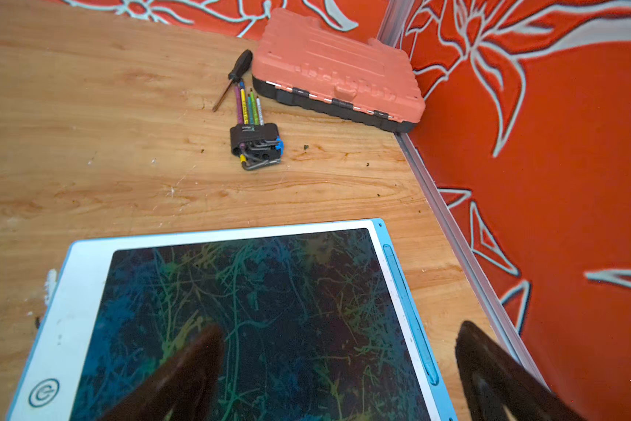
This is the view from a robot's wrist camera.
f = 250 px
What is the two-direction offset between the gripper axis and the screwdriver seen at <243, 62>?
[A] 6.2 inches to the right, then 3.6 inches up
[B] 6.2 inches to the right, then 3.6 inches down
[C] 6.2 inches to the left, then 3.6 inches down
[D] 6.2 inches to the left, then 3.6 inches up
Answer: D
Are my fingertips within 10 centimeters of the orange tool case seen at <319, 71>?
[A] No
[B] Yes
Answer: A
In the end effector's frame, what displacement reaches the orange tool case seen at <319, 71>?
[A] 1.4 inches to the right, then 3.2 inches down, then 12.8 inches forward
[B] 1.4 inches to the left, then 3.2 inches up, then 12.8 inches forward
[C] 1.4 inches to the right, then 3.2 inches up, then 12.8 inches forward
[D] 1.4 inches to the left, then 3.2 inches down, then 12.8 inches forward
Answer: B
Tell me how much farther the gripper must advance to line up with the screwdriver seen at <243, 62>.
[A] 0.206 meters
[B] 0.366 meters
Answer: B
